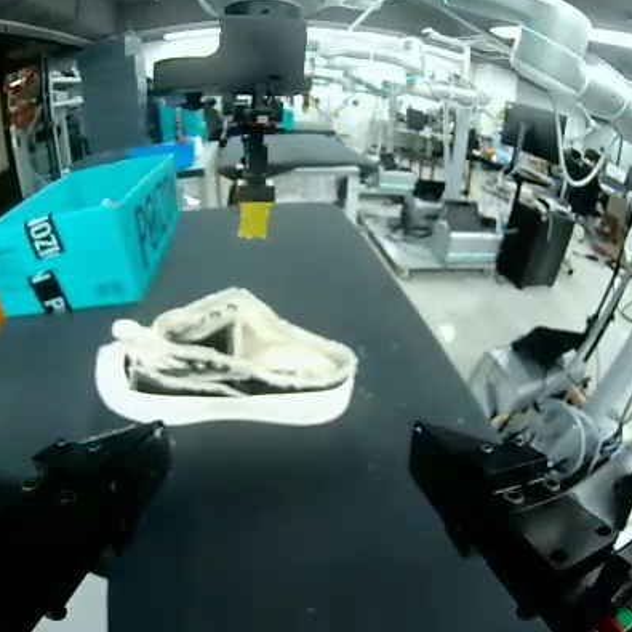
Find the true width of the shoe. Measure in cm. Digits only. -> 12.4
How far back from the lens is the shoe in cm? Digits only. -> 29.1
